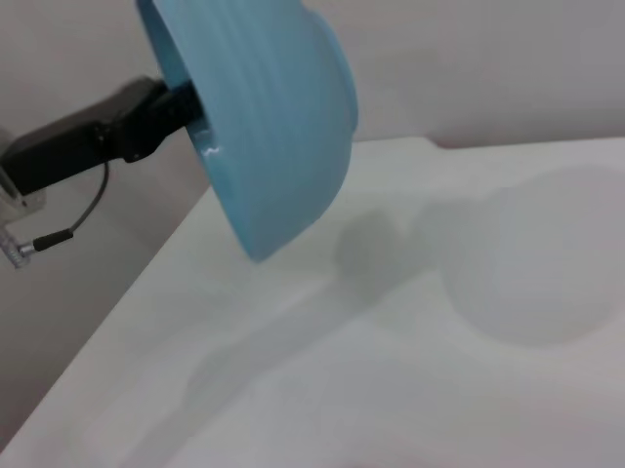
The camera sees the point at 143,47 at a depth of 734 millimetres.
